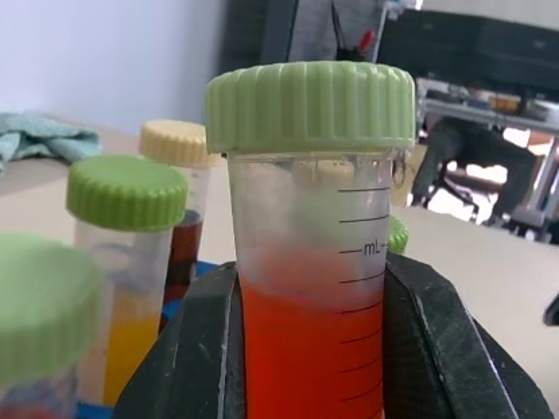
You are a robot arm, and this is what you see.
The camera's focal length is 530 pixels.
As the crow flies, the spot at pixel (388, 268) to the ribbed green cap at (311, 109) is 2.9cm.
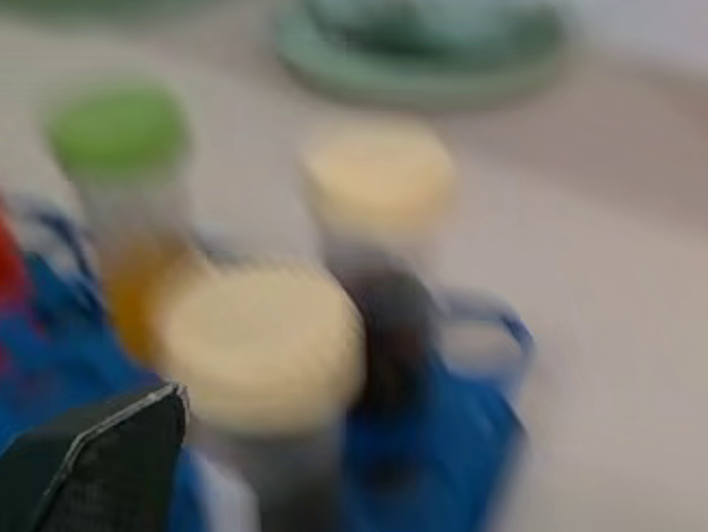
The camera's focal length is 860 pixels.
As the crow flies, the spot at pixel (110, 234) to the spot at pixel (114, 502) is 16.2cm.
